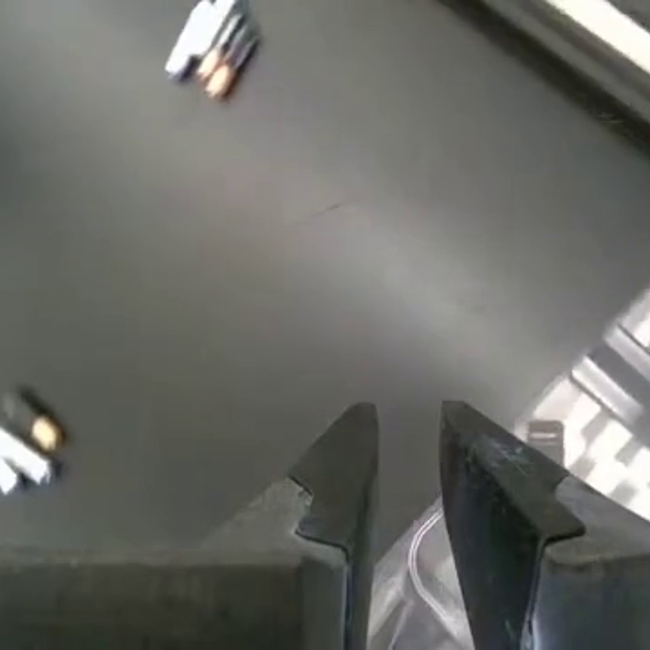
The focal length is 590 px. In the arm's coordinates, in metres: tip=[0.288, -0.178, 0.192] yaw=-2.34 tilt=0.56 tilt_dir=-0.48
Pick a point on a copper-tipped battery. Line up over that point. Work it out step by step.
Copper-tipped battery: at (26, 414)
Where the gripper would land: (433, 434)
Gap right in the image ≈ -0.232 m
Gap up in the image ≈ 0.009 m
Image right, in the arm's axes = (cos(yaw), sin(yaw)) = (cos(-2.34), sin(-2.34)) = (-0.696, -0.718)
Image up, in the arm's axes = (-sin(yaw), cos(yaw)) = (0.718, -0.696)
Move = gap right × image right + gap up × image up = -0.232 × (-0.696, -0.718) + 0.009 × (0.718, -0.696) = (0.168, 0.160) m
New position = tip + move = (0.288, -0.178) + (0.168, 0.160) = (0.456, -0.018) m
Distance to move = √(0.168² + 0.160²) = 0.232 m
Lined up before the move (within 0.02 m)? 0.232 ≥ 0.02, so no
